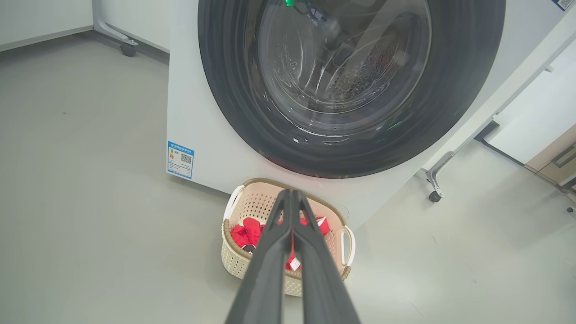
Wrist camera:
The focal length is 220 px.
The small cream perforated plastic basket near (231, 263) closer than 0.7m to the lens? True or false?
true

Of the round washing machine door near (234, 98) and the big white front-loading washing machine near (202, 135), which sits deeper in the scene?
the big white front-loading washing machine

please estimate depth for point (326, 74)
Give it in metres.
approximately 0.438m

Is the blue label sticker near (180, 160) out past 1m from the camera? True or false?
false

